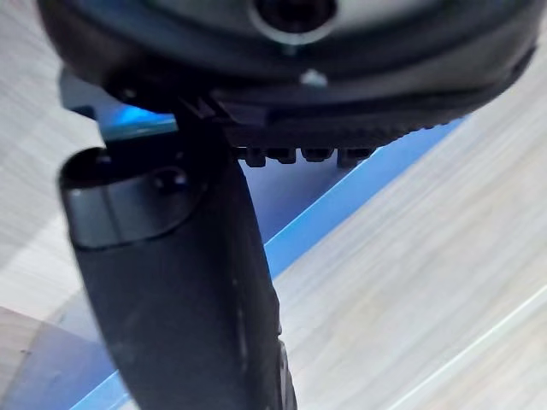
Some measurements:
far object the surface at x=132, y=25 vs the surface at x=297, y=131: The surface at x=297, y=131.
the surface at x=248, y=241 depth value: 6.5 cm.
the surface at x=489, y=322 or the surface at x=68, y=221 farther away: The surface at x=489, y=322.
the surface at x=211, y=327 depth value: 5.2 cm.
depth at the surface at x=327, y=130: 6.5 cm.
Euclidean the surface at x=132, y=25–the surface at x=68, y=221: 3.4 cm.
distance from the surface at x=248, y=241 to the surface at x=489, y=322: 15.6 cm.
